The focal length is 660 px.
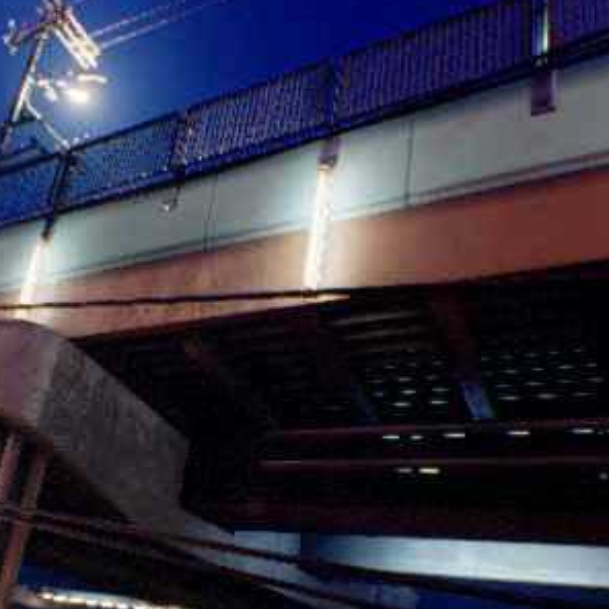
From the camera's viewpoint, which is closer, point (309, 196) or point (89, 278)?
point (309, 196)

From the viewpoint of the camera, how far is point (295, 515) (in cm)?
1117

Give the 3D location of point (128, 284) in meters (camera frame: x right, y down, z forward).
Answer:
(-2.60, -0.26, 9.56)

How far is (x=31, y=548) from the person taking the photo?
977cm

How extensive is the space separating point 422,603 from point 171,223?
20.3 metres

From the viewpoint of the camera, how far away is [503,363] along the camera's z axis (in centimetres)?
922

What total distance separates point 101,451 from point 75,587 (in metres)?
25.8

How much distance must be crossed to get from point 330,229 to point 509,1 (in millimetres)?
3428

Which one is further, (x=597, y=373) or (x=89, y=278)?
(x=89, y=278)

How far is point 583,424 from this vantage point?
9.14 meters

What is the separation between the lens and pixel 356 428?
1035 centimetres

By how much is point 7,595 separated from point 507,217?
25.2 ft

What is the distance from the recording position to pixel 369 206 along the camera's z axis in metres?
8.44

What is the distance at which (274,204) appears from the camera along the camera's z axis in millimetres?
9096

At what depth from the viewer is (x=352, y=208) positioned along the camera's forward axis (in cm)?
853

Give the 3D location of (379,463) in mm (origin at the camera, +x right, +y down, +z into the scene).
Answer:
(1105, 2431, 9894)

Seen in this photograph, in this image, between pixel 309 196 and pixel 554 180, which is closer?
pixel 554 180

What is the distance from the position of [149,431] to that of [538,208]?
6.78 meters

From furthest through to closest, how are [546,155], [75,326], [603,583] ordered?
[603,583] → [75,326] → [546,155]

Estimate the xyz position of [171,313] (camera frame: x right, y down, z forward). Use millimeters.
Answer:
(-1826, 148, 8891)

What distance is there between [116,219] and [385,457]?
5.58 m

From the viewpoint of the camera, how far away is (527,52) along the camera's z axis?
8493 mm

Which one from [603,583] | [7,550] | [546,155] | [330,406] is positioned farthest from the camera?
[603,583]
